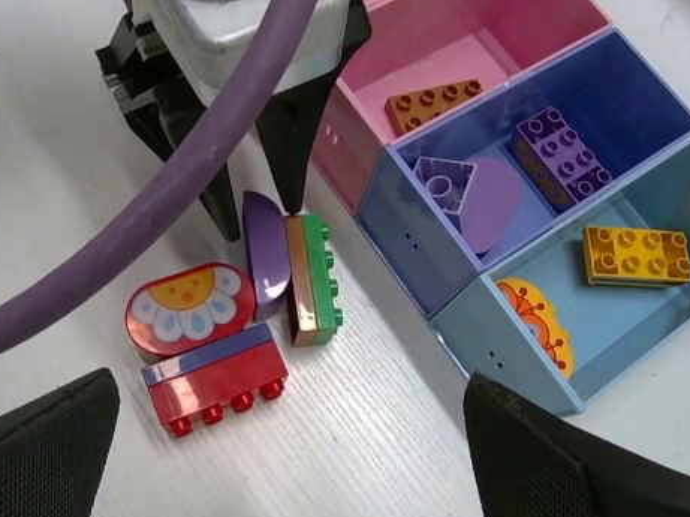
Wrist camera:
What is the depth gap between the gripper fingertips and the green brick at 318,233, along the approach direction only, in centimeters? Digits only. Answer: 14.7
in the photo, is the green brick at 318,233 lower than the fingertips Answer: no
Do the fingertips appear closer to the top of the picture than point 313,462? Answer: yes
